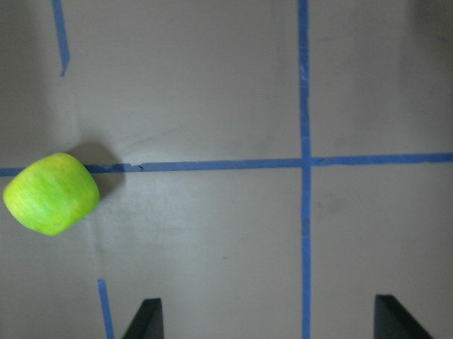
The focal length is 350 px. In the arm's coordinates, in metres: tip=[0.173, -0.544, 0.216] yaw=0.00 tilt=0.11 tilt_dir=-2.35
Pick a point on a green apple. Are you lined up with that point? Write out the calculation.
Green apple: at (54, 193)
Where the gripper would land: (267, 194)
Gap right in the image ~ -0.198 m
Gap up in the image ~ 0.017 m
Image right, in the arm's axes = (cos(yaw), sin(yaw)) = (cos(0.00), sin(0.00)) = (1.000, 0.000)
Image up, in the arm's axes = (-sin(yaw), cos(yaw)) = (0.000, 1.000)
Move = gap right * image right + gap up * image up = -0.198 * (1.000, 0.000) + 0.017 * (0.000, 1.000) = (-0.198, 0.017) m
Goal = tip + move = (0.173, -0.544) + (-0.198, 0.017) = (-0.025, -0.527) m
Distance to move = sqrt((-0.198)**2 + 0.017**2) = 0.199 m
Lined up (within 0.02 m)? 0.199 >= 0.02, so no
